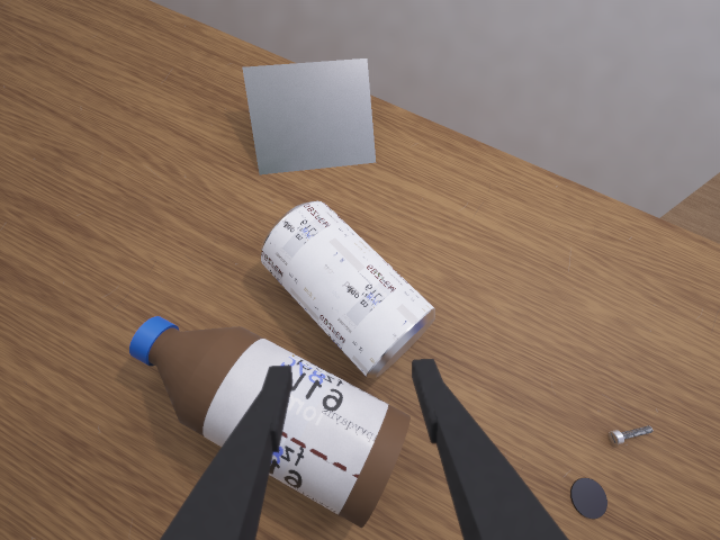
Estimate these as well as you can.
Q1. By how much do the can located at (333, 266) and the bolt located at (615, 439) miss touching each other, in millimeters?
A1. 149

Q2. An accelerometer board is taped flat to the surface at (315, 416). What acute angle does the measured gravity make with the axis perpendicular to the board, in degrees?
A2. 7

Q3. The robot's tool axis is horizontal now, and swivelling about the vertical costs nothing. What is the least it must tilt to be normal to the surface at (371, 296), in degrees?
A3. 86

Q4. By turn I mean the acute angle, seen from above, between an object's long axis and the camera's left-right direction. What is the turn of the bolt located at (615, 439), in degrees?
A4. 12

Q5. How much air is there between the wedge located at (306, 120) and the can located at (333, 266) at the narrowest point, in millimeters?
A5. 72

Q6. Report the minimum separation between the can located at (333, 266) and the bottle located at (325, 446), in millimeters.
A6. 10

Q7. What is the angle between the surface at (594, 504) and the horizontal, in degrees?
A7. 0

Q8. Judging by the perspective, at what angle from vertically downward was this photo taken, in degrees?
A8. 26

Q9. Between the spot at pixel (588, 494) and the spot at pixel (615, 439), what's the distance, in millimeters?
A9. 43

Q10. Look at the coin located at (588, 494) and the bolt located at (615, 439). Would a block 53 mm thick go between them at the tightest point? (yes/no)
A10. No

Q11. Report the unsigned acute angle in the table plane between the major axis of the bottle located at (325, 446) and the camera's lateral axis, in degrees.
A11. 27

